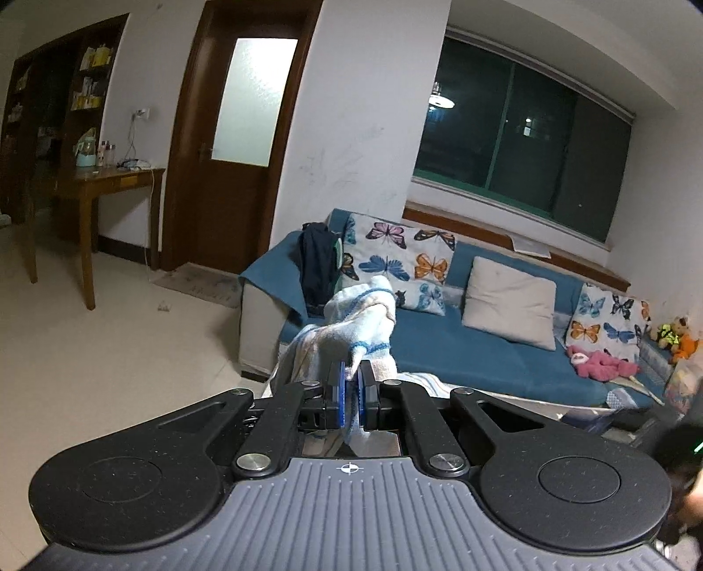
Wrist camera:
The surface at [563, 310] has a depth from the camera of 183.8 centimetres.
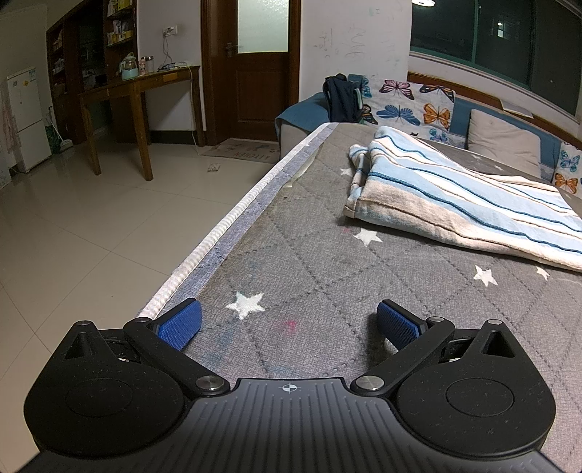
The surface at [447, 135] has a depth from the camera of 144.3 centimetres.
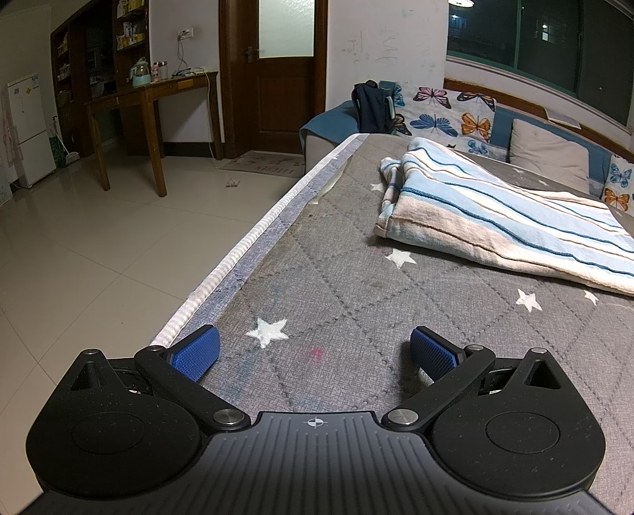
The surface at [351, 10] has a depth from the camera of 141.9 centimetres.
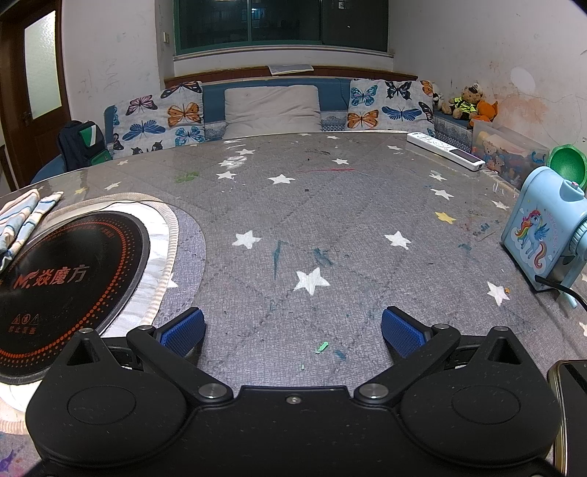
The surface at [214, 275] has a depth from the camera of 19.7 centimetres.
